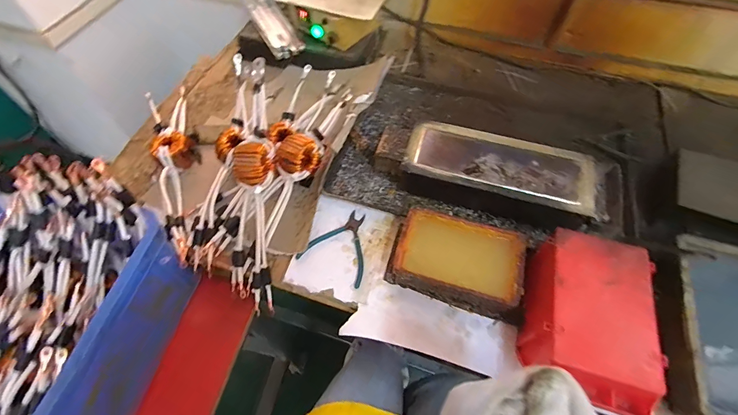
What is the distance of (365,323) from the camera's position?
58.3 cm

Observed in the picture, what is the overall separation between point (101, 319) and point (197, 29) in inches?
48.12

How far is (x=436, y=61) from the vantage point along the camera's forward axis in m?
0.967

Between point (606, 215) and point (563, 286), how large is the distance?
217mm

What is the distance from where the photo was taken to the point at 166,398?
1.969 ft

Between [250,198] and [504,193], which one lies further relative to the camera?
[250,198]

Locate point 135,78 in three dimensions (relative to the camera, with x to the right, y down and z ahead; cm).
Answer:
(-88.9, -49.2, 134.2)

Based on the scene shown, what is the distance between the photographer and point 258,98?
27.15 inches

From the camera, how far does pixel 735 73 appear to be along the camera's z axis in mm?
873

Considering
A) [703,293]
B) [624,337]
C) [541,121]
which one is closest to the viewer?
[624,337]

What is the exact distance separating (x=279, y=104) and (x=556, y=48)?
2.444ft

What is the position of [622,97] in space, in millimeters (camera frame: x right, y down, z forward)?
(652, -284, 906)

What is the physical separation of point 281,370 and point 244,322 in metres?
0.492

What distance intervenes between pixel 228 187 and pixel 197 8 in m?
0.912

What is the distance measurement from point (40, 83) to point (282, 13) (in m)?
0.954

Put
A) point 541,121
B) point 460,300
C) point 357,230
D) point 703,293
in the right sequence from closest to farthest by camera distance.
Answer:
1. point 460,300
2. point 357,230
3. point 541,121
4. point 703,293

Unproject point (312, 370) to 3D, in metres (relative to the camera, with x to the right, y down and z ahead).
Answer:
(-0.198, 0.571, 1.231)

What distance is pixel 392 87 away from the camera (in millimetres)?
909

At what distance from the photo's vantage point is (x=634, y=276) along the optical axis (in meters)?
0.501

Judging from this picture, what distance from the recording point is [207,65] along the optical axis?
0.957 m

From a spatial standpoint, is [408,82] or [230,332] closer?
[230,332]

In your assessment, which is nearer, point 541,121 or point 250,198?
point 250,198

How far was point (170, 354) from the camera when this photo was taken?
0.631m
